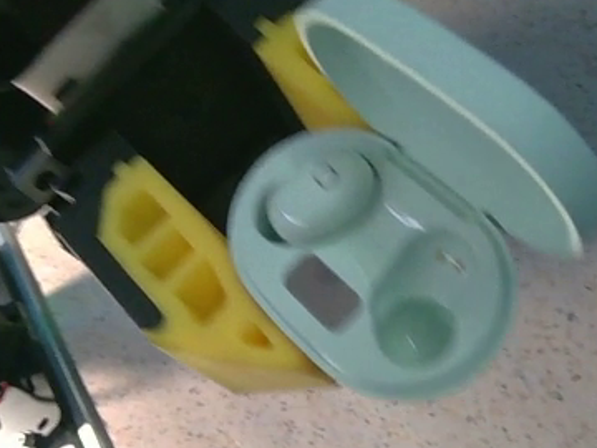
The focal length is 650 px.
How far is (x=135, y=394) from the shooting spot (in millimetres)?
417

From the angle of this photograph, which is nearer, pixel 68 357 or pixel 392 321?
pixel 392 321

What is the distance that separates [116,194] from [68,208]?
1.4 cm

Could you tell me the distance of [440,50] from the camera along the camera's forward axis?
3.58 inches

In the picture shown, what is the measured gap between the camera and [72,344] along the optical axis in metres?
0.465

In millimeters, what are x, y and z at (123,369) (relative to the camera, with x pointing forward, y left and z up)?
(431, 119, -99)

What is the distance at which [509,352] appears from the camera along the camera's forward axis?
315 millimetres

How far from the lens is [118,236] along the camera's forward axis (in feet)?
0.456

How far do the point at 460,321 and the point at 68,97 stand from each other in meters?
0.112

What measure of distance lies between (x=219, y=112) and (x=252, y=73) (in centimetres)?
1.4

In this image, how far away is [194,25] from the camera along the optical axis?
0.160 m

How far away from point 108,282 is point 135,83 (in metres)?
0.052

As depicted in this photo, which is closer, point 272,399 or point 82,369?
point 272,399

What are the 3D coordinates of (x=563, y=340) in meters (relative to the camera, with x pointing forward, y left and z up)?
(0.305, -0.125, -0.055)

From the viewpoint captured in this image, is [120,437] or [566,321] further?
[120,437]

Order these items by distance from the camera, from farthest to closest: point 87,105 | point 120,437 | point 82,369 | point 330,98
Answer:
point 82,369 → point 120,437 → point 87,105 → point 330,98

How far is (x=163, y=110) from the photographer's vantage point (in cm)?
16.7

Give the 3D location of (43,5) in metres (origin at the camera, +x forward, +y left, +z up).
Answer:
(0.130, 0.050, 0.042)

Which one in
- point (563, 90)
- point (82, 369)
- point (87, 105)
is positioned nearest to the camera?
point (87, 105)

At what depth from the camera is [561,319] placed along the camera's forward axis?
0.310 metres

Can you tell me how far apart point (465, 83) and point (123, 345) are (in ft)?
1.286

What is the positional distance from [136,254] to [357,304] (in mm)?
50

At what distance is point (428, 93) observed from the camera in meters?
0.094
